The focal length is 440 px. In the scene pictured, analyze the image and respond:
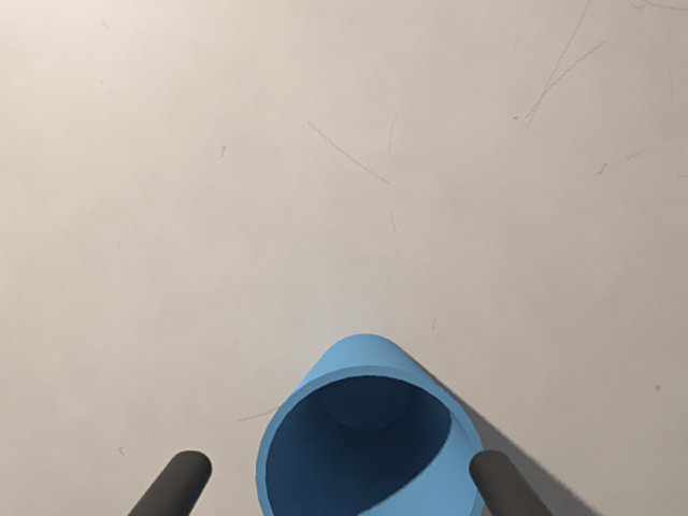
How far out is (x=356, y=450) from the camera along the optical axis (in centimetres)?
19.4

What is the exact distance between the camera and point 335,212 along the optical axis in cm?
20.6

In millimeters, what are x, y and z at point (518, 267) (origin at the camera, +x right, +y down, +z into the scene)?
(83, 4, 206)

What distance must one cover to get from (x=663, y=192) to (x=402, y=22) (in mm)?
144

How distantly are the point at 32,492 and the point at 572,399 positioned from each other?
274 millimetres

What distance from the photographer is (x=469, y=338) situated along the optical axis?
8.23 inches

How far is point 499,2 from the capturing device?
0.647 feet

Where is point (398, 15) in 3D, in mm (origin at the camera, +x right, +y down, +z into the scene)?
(25, -111, 199)

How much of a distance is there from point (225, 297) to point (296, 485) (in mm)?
93

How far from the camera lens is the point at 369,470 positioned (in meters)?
0.182

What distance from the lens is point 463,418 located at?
130 mm

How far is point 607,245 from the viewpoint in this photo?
20.4 centimetres

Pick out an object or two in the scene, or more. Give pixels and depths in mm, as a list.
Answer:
- cup (368, 440): 202 mm

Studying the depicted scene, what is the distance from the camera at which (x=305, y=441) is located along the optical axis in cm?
17.5

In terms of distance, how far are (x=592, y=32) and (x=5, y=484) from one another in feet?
1.178

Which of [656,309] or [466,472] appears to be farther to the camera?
[656,309]

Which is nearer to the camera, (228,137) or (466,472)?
(466,472)
